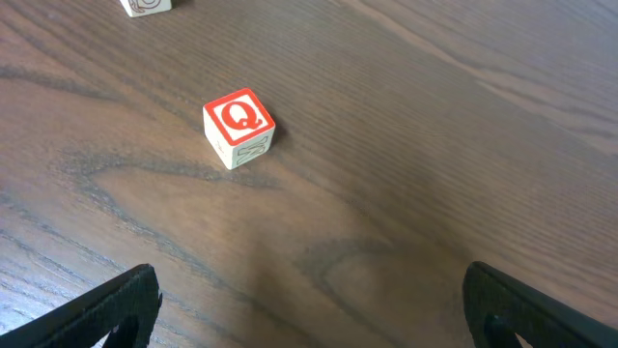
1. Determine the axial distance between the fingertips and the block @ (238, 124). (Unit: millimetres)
94mm.
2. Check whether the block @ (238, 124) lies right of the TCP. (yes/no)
no
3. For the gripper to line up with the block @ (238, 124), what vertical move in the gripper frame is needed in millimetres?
Go 24mm up.
